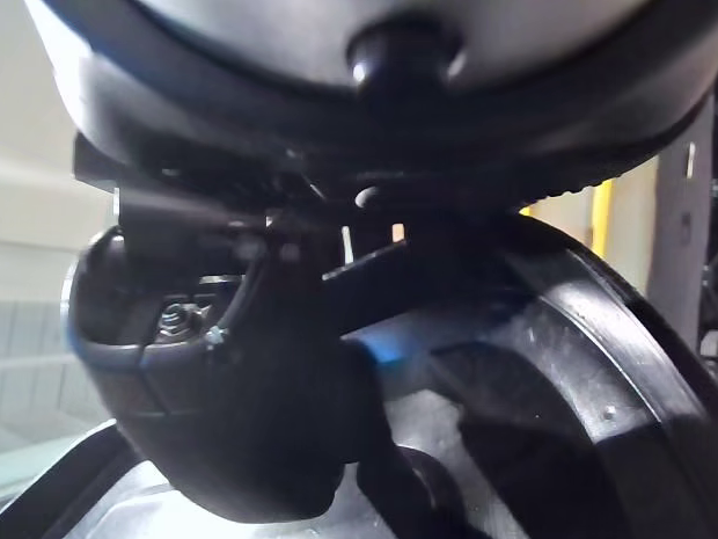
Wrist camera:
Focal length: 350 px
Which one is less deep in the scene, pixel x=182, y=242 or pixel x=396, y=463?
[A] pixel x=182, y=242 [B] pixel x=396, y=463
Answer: A
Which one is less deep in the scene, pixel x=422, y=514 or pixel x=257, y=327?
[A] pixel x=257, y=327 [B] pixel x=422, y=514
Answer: A
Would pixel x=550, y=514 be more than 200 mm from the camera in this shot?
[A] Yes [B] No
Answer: B
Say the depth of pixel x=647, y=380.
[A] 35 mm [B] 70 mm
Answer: B
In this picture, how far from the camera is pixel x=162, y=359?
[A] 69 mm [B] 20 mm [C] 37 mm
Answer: A
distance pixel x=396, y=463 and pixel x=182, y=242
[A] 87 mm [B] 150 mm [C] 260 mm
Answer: A
